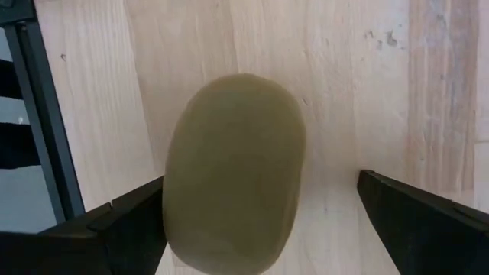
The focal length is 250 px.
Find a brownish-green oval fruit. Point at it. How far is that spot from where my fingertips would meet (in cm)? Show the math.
Where the fingertips would meet: pixel (269, 181), depth ≈ 10.9 cm
Brownish-green oval fruit: pixel (232, 172), depth ≈ 7.7 cm
Forward = object depth − fingertip depth = 7.7 − 10.9 = -3.2 cm
Right of the fingertips ≈ -1.4 cm
Down from the fingertips ≈ -0.8 cm
Distance = √(forward² + right² + down²) = √((-3.2)² + (-1.4)² + (-0.8)²) = 3.6 cm
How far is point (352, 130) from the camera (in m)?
0.102
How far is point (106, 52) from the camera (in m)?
0.106
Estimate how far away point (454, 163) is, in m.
0.101
